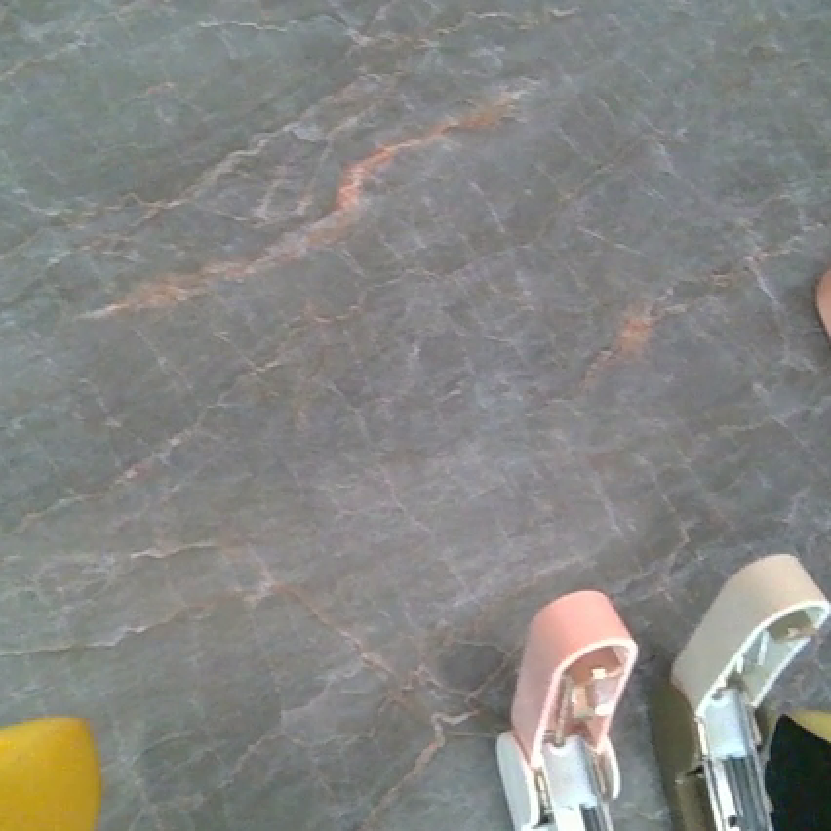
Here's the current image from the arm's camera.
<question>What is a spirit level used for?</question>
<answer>It is used to check whether a surface is perfectly horizontal or vertical.</answer>
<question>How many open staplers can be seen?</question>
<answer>Two staplers</answer>
<question>How far must you still advance to be level with the opened pink-capped stapler @ (576, 673)?</question>
<answer>I'd say 2.8 in.</answer>
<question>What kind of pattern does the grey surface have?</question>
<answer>It has a marble-like pattern with pale and rusty orange veins running across it.</answer>
<question>Looking at the gripper, is the opened pink-capped stapler @ (576, 673) off to its left or its right?</question>
<answer>Easy: right.</answer>
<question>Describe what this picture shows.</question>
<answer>Two open staplers, one pink and white and one beige, lie at the lower right of a grey marble-patterned surface, with yellow shapes at the bottom corners and a bit of something pinkish at the right edge.</answer>
